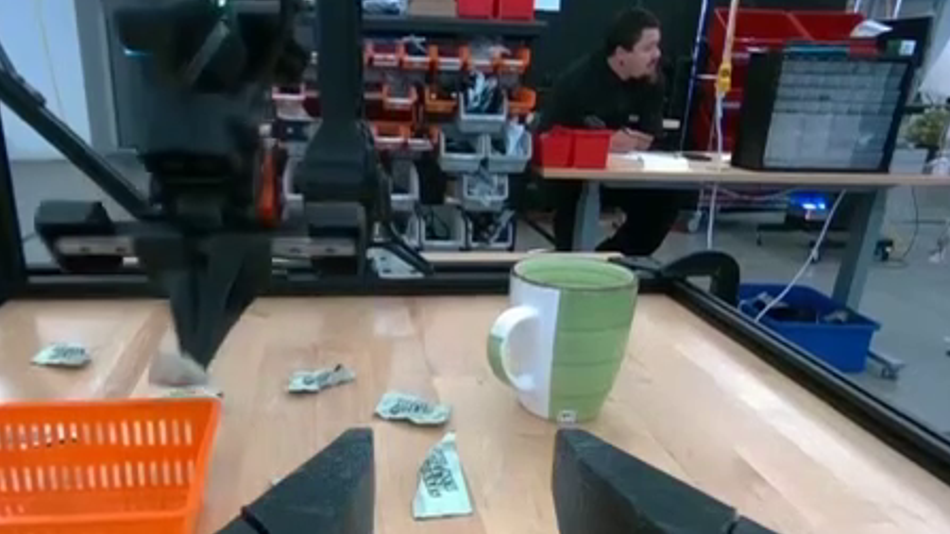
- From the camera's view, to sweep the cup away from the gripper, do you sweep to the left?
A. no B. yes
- A. no
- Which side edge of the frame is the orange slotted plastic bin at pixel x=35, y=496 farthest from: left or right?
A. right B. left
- A. right
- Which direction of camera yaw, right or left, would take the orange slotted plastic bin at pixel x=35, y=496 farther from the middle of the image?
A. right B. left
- A. right
